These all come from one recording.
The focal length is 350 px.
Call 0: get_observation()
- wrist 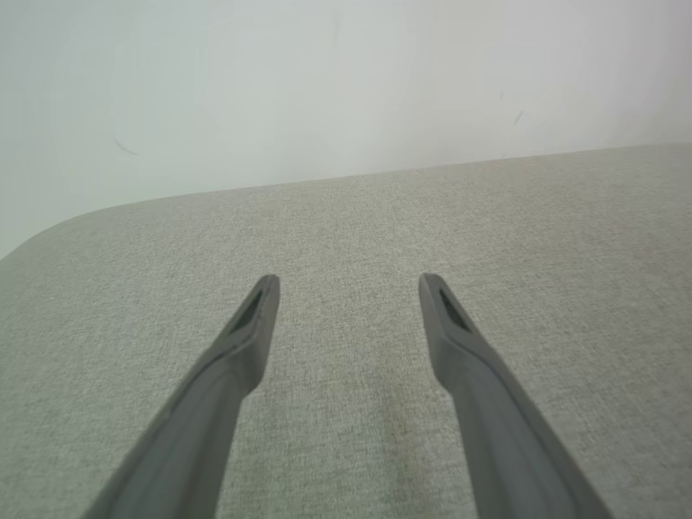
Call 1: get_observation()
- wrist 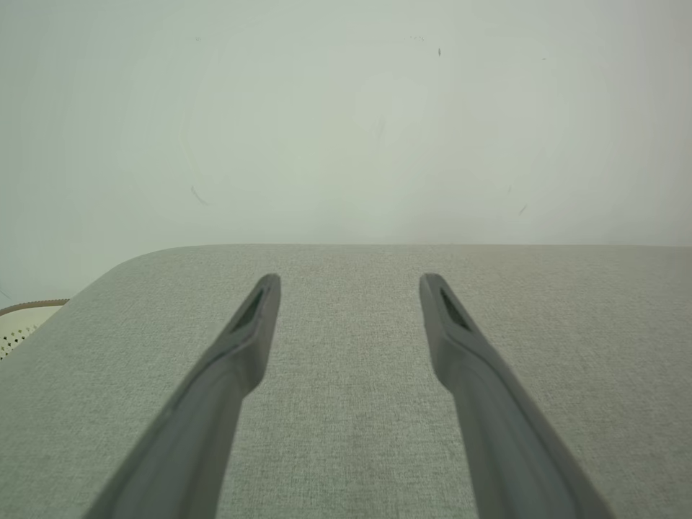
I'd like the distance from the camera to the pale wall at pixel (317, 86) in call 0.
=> Looks like 42.7 centimetres.
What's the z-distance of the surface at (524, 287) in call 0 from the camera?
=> 18.1 centimetres or so.
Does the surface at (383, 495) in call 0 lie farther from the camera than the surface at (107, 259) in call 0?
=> Nope.
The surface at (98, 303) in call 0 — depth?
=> The depth is 20.7 centimetres.
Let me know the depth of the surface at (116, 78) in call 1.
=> Roughly 48.9 centimetres.
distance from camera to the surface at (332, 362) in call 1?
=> Somewhere near 24.8 centimetres.
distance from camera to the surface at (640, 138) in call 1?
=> Depth: 52.8 centimetres.
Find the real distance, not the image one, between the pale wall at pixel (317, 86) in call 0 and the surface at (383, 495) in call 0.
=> 42.9 centimetres
